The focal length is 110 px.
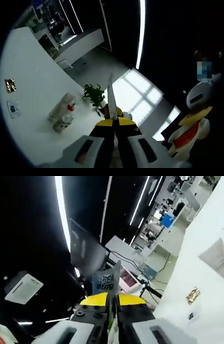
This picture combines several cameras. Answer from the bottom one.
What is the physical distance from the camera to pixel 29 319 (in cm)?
342.6

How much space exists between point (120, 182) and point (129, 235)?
319.0 cm

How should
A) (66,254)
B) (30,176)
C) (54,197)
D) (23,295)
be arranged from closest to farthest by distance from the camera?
(30,176), (54,197), (23,295), (66,254)

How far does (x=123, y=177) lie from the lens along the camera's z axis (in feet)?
9.556

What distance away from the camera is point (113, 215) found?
4185 millimetres

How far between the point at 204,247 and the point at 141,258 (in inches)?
142.89

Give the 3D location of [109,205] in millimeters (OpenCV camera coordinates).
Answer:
(-93, -1817, 3493)

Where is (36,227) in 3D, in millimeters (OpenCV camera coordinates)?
(-1589, -611, 1940)

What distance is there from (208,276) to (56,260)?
135.89 inches

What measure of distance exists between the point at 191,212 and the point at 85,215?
2783 mm

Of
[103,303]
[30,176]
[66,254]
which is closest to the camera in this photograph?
[103,303]

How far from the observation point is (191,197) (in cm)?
142.7

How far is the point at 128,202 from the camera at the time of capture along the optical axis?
425.8cm

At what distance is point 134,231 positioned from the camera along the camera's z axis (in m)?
5.812

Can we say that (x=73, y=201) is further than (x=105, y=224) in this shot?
No

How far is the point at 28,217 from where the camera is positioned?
1.648m

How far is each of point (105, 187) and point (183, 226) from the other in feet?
7.568

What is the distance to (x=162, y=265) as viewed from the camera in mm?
3666

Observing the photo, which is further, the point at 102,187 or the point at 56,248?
the point at 56,248

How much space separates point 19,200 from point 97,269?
1.844m

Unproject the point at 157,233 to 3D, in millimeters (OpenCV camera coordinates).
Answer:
(2046, -1132, 4752)

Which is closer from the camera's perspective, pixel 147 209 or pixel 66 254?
pixel 66 254

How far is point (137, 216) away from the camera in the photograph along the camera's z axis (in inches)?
221.07
